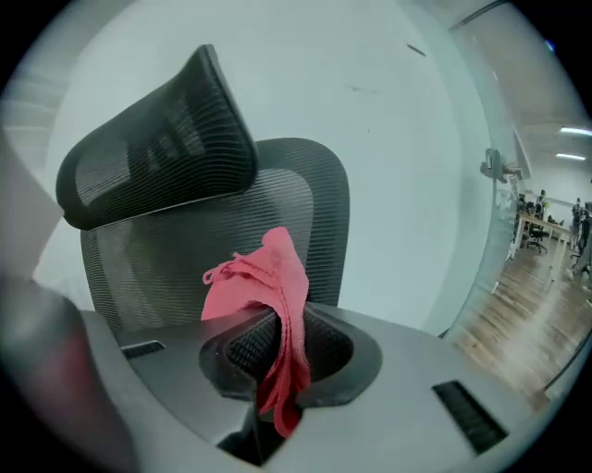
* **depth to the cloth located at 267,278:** 0.10 meters
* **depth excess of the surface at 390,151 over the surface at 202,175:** 0.12 meters
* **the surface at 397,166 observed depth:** 0.23 meters
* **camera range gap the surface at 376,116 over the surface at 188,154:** 0.12 meters
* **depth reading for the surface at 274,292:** 0.10 meters
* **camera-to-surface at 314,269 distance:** 0.16 meters
